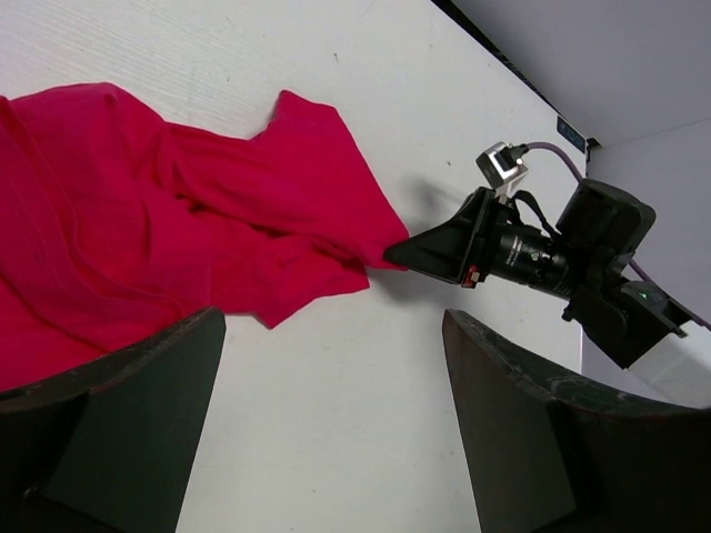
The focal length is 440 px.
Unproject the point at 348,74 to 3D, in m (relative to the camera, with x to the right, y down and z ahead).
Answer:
(0.001, -0.224, 0.496)

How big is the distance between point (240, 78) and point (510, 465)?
16.50 inches

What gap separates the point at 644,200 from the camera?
813 mm

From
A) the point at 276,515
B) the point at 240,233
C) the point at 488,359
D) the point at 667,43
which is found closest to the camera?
the point at 488,359

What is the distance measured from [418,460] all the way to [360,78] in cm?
45.4

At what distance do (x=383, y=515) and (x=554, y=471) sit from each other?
47.2 cm

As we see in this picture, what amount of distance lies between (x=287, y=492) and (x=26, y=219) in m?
0.314

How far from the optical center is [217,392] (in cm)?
37.8

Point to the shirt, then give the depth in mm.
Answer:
[167,222], 305 mm

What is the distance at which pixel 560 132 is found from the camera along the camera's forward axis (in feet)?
2.608

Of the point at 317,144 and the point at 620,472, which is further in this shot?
the point at 317,144

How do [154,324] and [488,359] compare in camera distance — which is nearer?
[488,359]

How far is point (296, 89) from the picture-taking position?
1.482 ft

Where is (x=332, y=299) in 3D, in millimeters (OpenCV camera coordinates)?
(-15, 30, 458)

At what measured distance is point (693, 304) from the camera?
2.357 feet

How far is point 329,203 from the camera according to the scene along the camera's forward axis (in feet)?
1.370

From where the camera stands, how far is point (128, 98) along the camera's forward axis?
1.000 ft

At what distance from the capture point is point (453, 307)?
0.574m
